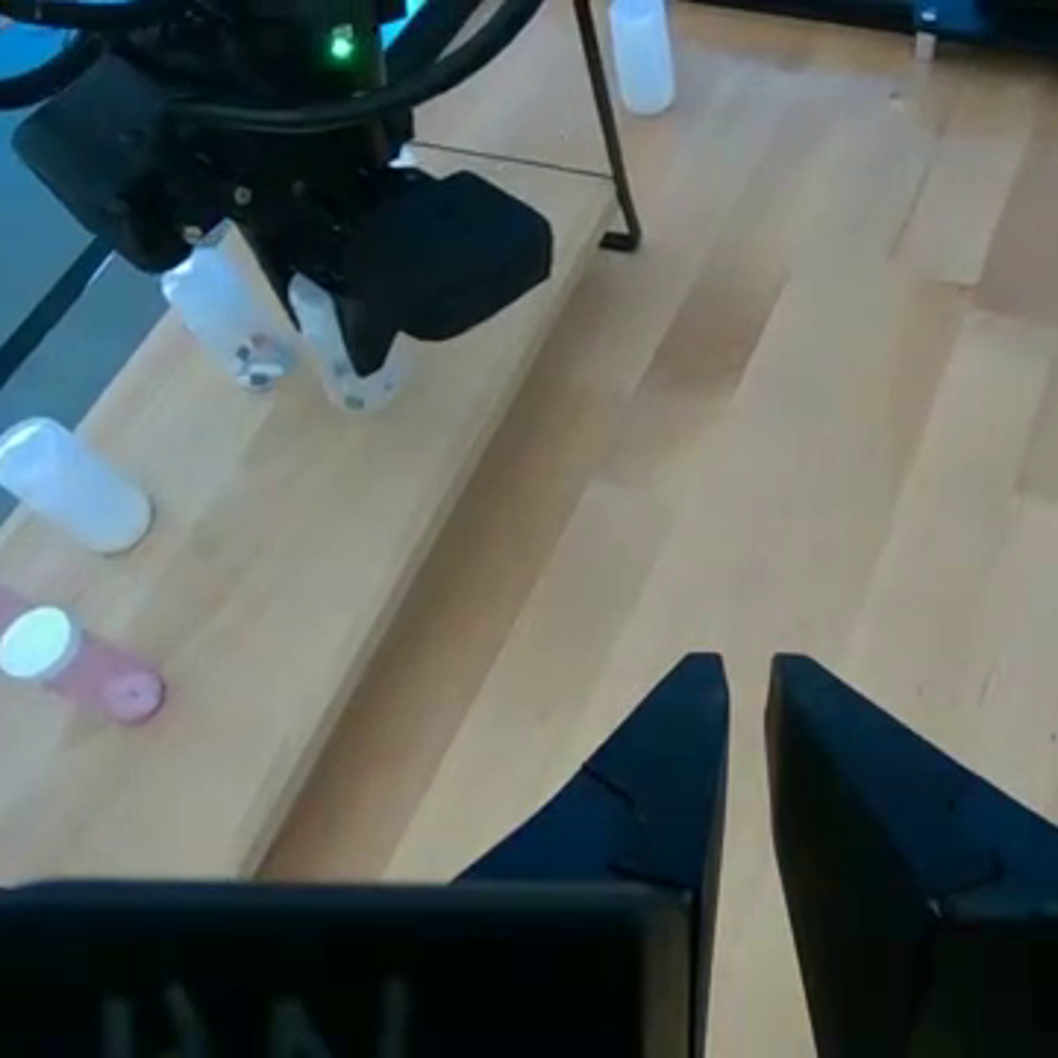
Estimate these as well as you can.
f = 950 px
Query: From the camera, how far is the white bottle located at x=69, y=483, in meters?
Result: Roughly 0.383 m.
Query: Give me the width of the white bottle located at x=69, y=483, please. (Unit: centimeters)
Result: Roughly 3.3 cm.
